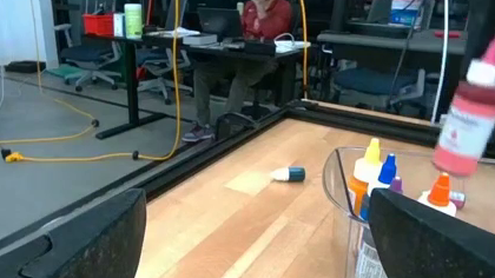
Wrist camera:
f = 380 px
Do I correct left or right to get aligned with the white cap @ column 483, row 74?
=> right
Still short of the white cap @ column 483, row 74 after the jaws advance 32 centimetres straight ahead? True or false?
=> false
